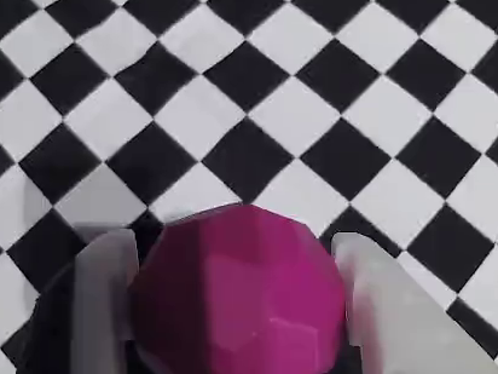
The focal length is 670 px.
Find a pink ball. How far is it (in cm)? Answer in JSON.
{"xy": [238, 291], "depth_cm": 9.7}
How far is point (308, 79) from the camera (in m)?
0.205
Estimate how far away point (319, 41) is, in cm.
21.1
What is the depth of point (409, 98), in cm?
20.2
